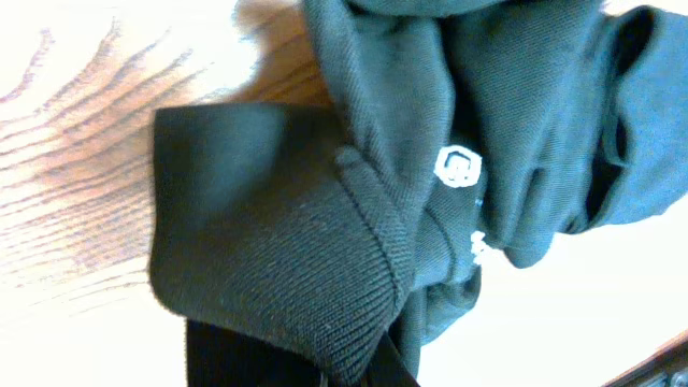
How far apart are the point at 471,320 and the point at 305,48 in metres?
0.263

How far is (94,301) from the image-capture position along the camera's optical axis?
0.666ft

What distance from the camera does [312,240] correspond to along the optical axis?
0.289ft

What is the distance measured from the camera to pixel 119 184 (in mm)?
186

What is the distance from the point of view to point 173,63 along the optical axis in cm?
17.5

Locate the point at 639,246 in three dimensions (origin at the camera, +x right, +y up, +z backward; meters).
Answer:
(0.298, -0.053, -0.351)

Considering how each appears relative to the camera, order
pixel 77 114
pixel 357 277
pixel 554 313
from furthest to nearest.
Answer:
1. pixel 554 313
2. pixel 77 114
3. pixel 357 277

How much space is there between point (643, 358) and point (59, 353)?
601mm

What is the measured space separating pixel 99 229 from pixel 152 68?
0.305 ft

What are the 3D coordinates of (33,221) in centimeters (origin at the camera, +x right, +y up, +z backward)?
(-16.2, -1.4, -18.0)

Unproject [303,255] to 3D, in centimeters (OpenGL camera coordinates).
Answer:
(-1.0, -1.5, -8.6)

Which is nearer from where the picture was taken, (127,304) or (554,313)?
(127,304)

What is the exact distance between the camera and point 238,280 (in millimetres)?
86

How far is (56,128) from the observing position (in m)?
0.169

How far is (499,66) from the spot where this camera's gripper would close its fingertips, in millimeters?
145

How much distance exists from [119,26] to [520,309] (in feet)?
1.207

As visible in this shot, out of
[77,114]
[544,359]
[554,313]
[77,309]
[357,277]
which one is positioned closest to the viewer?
[357,277]

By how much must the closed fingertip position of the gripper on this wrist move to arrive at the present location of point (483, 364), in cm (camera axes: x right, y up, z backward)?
(13.6, -13.3, -24.3)

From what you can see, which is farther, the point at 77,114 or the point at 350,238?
the point at 77,114

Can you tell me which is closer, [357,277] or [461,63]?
[357,277]

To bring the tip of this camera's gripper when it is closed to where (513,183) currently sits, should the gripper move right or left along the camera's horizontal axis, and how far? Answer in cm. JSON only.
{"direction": "right", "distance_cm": 8.9}

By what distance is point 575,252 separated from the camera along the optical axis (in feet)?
1.058

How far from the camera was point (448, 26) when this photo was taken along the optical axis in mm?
189

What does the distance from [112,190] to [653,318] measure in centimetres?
55.7

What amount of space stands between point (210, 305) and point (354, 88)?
0.093m

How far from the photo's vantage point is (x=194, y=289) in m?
0.092

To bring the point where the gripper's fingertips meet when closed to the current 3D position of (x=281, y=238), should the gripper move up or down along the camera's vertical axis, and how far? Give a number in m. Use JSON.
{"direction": "up", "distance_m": 0.023}
